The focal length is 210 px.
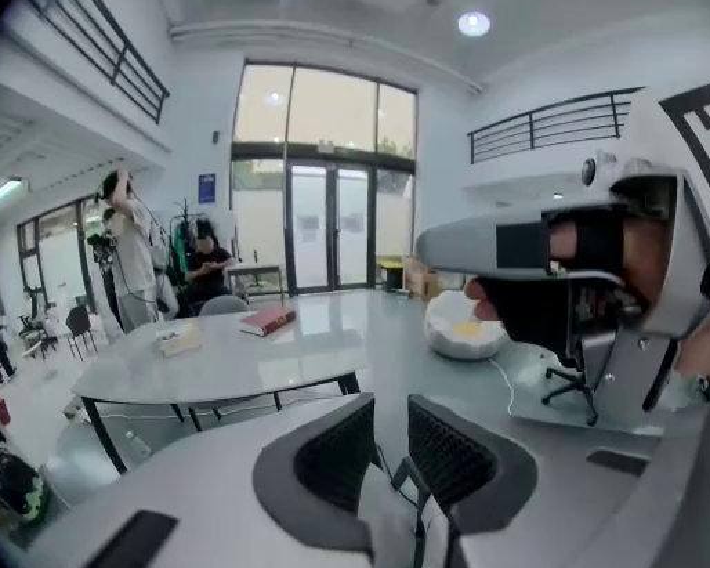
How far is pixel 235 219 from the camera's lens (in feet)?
9.548

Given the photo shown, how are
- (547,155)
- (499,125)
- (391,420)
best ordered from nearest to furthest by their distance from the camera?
(391,420), (547,155), (499,125)

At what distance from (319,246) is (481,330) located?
119.83 inches

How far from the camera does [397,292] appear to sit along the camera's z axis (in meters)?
4.010

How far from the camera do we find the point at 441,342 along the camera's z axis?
179.3cm

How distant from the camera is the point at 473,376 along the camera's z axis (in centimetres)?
148.1

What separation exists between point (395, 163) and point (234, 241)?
324.7 cm

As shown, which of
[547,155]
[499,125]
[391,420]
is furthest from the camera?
[499,125]

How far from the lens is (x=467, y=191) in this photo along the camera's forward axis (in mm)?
4110

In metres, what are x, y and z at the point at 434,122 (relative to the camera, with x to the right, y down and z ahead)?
(1.505, -3.376, 3.490)

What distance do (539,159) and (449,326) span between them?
332.9cm

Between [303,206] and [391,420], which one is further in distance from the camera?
[303,206]

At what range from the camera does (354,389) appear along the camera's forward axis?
0.640 m

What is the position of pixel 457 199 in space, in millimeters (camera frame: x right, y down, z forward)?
(2229, -1914, 4098)

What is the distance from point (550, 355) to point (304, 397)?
94.07 inches

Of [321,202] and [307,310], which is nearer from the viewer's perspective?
[307,310]

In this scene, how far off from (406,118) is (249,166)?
125.41 inches

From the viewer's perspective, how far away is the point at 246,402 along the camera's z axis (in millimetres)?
1348

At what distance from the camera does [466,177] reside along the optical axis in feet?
13.138

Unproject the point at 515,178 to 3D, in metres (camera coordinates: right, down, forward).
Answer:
(2.899, -2.019, 2.943)

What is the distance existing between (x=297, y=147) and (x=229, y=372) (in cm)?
375.0

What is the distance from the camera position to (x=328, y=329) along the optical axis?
905mm

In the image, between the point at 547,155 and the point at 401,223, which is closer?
the point at 547,155
